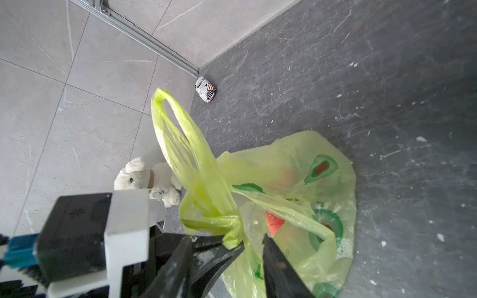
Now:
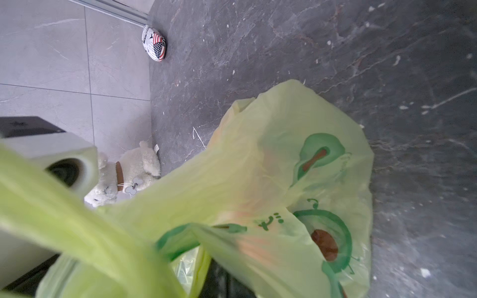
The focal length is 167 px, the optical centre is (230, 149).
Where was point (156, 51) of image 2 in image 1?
[207, 95]
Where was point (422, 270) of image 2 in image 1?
[382, 242]
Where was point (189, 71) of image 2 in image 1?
[234, 114]
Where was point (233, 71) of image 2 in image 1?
[272, 121]
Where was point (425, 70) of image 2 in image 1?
[380, 139]
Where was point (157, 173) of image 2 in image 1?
[179, 188]
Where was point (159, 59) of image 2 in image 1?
[208, 100]
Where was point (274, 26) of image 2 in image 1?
[304, 102]
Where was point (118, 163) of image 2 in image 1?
[151, 170]
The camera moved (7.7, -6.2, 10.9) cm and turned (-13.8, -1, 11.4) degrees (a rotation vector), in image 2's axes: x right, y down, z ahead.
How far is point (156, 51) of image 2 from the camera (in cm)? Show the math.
Same point in image 1: (207, 95)
Lens distortion: small, but non-square pixels can throw off triangulation
Depth by eye: about 44.8 cm
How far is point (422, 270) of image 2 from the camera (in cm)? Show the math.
Same point in image 1: (382, 242)
Lens distortion: small, but non-square pixels can throw off triangulation
Depth by eye: about 11.7 cm
